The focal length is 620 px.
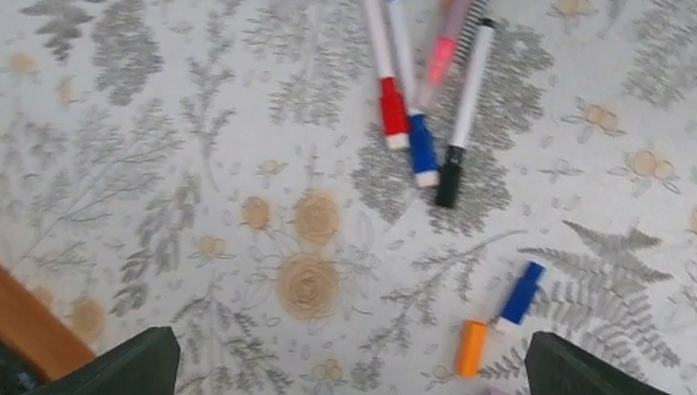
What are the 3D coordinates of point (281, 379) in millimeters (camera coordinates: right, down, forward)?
(-41, 111, 371)

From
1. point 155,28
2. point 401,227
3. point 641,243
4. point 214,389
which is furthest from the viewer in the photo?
point 155,28

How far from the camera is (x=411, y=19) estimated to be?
366mm

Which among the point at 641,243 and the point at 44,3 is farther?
the point at 44,3

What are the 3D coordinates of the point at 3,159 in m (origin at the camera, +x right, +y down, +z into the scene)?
(-0.242, -0.026, 0.445)

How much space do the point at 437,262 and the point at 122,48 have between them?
0.821ft

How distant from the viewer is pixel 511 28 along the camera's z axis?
0.35 meters

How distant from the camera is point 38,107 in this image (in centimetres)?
43.9

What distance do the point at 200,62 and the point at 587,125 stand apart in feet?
0.78

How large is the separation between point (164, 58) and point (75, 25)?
74 millimetres

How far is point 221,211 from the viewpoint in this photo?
1.285 feet

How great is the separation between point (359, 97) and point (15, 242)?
0.866ft

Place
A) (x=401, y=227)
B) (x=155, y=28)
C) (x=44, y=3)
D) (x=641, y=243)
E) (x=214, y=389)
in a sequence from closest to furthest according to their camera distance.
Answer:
1. (x=641, y=243)
2. (x=401, y=227)
3. (x=214, y=389)
4. (x=155, y=28)
5. (x=44, y=3)

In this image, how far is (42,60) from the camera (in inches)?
17.35

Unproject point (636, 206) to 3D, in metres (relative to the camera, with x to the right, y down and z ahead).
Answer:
(0.151, 0.005, 0.322)

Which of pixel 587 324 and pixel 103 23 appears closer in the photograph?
pixel 587 324

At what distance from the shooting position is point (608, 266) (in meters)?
0.32

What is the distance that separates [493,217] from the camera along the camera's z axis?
343 mm

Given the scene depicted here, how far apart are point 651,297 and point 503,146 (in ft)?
0.36

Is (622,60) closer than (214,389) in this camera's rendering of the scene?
Yes

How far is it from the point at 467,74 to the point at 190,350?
0.24 m

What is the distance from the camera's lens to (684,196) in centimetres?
31.6

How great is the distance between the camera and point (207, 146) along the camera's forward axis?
398mm
